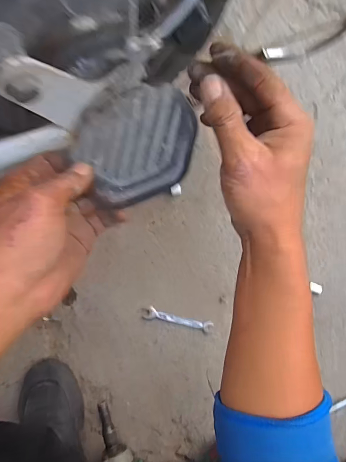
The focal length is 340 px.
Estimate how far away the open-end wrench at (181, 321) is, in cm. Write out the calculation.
Edge pixels: (142, 311), (212, 327)
Actual span parallel to the image plane ≈ 12.0 cm
Span in pixels = √((212 - 142)² + (327 - 311)²) = 72 px
Distance from the camera = focal length × actual span / span in pixels = 340 × 12.0 / 72 = 56.7 cm
